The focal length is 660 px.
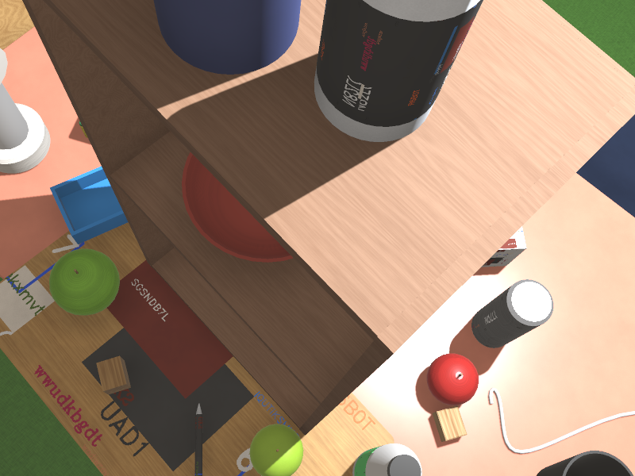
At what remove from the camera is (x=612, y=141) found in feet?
2.935

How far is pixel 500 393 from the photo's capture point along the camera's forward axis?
0.825m

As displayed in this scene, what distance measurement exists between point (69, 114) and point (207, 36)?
669 millimetres

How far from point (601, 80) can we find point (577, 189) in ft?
2.046

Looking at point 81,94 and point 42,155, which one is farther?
point 42,155

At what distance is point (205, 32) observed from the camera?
301 millimetres

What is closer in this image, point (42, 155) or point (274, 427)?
point (274, 427)

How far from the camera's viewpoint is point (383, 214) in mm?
312

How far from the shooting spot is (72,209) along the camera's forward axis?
2.795ft

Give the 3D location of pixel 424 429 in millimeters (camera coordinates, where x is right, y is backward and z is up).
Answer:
(129, -801, -231)

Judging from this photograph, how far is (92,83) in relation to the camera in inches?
18.56

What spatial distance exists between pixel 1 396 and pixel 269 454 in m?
1.114

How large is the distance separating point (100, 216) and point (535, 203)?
65.5 cm

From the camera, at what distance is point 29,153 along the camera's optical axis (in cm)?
84.3

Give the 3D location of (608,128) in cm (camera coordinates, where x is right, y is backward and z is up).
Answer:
(14.9, -34.0, 5.6)

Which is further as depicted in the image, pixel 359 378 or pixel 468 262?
pixel 359 378

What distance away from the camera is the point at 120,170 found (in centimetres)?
58.8
